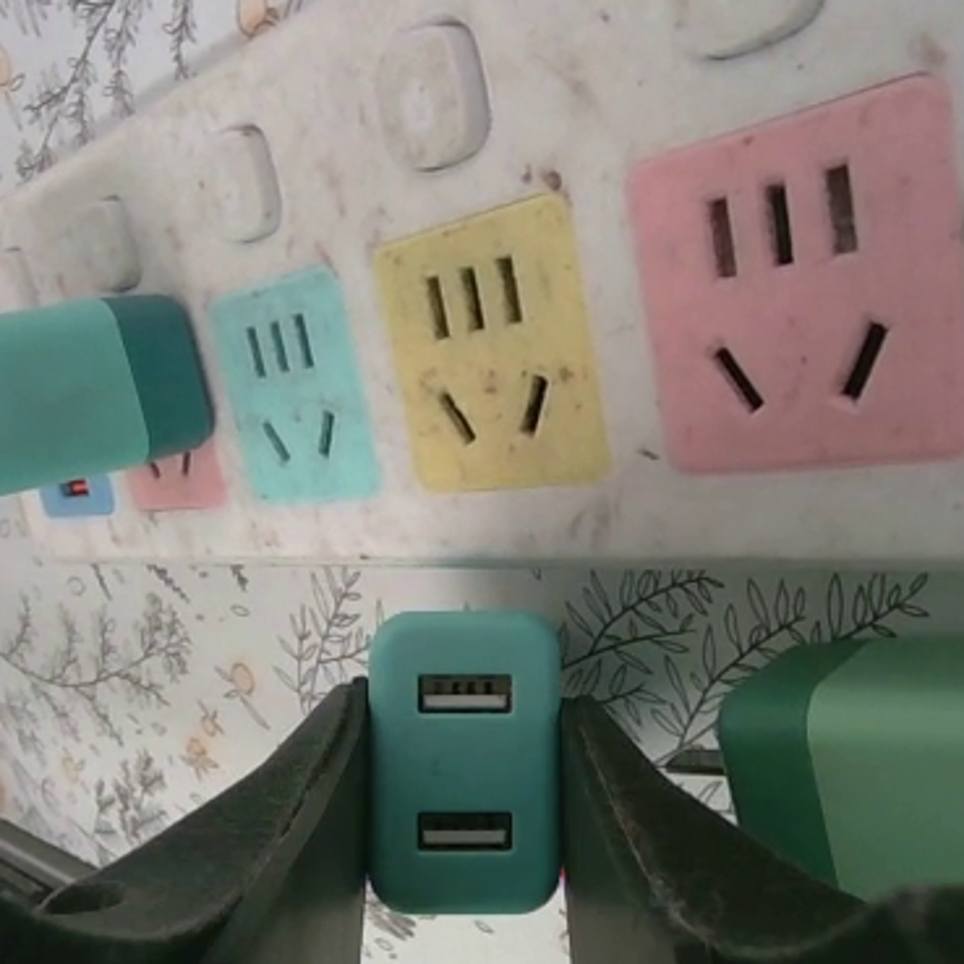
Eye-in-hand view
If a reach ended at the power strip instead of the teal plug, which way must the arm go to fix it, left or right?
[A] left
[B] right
A
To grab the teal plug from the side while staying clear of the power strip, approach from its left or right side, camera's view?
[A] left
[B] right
A
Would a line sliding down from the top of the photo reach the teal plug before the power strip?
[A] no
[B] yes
A
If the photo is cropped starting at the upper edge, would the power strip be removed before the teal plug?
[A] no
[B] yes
B
